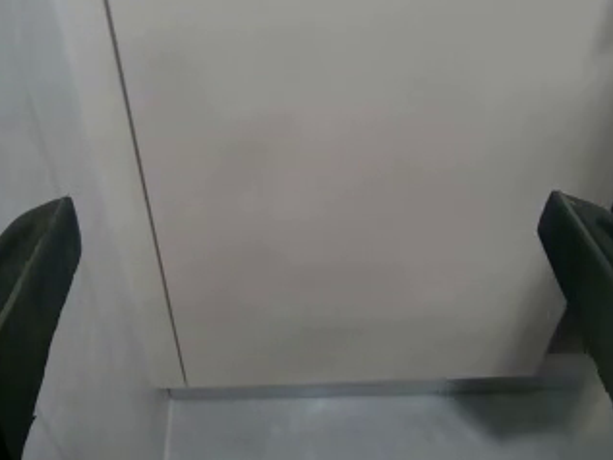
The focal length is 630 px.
For the surface at x=221, y=207 versus the surface at x=536, y=435, the deeper object is the surface at x=536, y=435.
The surface at x=20, y=80 appears at a camera distance of 344 millimetres.
Looking through the camera, the surface at x=70, y=57 is about 436 millimetres away.
The camera sees the surface at x=482, y=171 at a depth of 547 millimetres.
